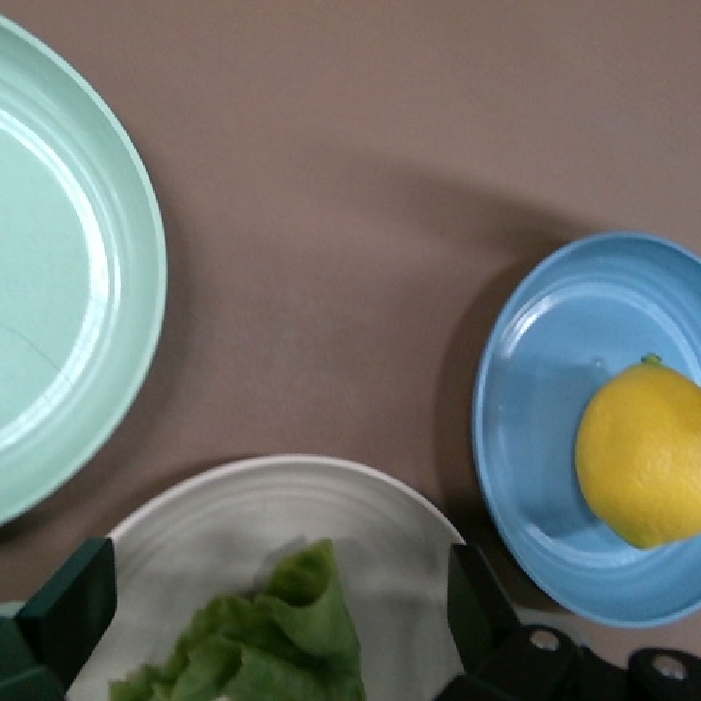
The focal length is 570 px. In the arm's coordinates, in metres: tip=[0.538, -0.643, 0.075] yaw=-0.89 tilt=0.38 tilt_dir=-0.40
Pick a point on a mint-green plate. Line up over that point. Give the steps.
Mint-green plate: at (8, 263)
Spot straight below the gripper: (236, 523)
Offset right in the picture ≈ -0.087 m
Offset up in the picture ≈ 0.104 m
Picture right, in the arm's axes = (cos(yaw), sin(yaw)) = (cos(-0.89), sin(-0.89)) = (0.629, -0.777)
Picture up, in the arm's axes = (-sin(yaw), cos(yaw)) = (0.777, 0.629)
Move = offset right × picture right + offset up × picture up = -0.087 × (0.629, -0.777) + 0.104 × (0.777, 0.629) = (0.026, 0.133) m
Goal = tip + move = (0.538, -0.643) + (0.026, 0.133) = (0.564, -0.510) m
Length of the move = √(0.026² + 0.133²) = 0.136 m
Lined up already (within 0.02 m)? 0.136 ≥ 0.02, so no
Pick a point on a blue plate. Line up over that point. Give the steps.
Blue plate: at (621, 295)
Spot straight below the gripper: (236, 523)
Offset right in the picture ≈ 0.210 m
Offset up in the picture ≈ 0.102 m
Picture right, in the arm's axes = (cos(yaw), sin(yaw)) = (cos(-0.89), sin(-0.89)) = (0.629, -0.777)
Picture up, in the arm's axes = (-sin(yaw), cos(yaw)) = (0.777, 0.629)
Move = offset right × picture right + offset up × picture up = 0.210 × (0.629, -0.777) + 0.102 × (0.777, 0.629) = (0.211, -0.099) m
Goal = tip + move = (0.538, -0.643) + (0.211, -0.099) = (0.749, -0.742) m
Length of the move = √(0.211² + (-0.099)²) = 0.233 m
Lined up already (within 0.02 m)? 0.233 ≥ 0.02, so no
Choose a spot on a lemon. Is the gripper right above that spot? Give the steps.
Lemon: at (656, 456)
Spot straight below the gripper: (236, 523)
Offset right in the picture ≈ 0.175 m
Offset up in the picture ≈ 0.022 m
Picture right, in the arm's axes = (cos(yaw), sin(yaw)) = (cos(-0.89), sin(-0.89)) = (0.629, -0.777)
Picture up, in the arm's axes = (-sin(yaw), cos(yaw)) = (0.777, 0.629)
Move = offset right × picture right + offset up × picture up = 0.175 × (0.629, -0.777) + 0.022 × (0.777, 0.629) = (0.127, -0.122) m
Goal = tip + move = (0.538, -0.643) + (0.127, -0.122) = (0.665, -0.765) m
Length of the move = √(0.127² + (-0.122)²) = 0.176 m
Lined up (within 0.02 m)? 0.176 ≥ 0.02, so no
